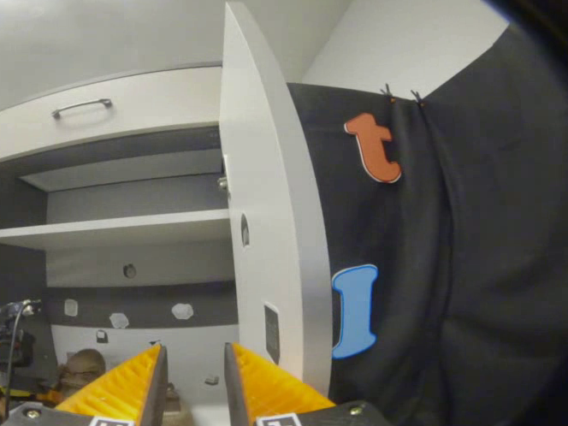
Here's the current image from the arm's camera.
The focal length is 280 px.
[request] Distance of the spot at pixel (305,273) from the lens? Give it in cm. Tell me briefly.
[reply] 11.2 centimeters.
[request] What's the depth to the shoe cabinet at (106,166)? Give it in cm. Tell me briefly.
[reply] It's about 46.3 centimeters away.
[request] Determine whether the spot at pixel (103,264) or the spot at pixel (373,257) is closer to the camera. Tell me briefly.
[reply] I'd say the spot at pixel (103,264).
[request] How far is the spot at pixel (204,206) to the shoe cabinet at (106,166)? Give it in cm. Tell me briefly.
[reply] It comes to 25.2 centimeters.
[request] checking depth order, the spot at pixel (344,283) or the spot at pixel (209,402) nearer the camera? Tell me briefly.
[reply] Closer: the spot at pixel (209,402)
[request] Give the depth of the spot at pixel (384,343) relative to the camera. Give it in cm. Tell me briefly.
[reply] Roughly 71.5 centimeters from the viewpoint.
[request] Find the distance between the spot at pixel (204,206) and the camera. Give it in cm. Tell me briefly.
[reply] Around 62.8 centimeters.
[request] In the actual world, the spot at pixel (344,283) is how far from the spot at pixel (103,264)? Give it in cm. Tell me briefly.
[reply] The distance is about 62.5 centimeters.
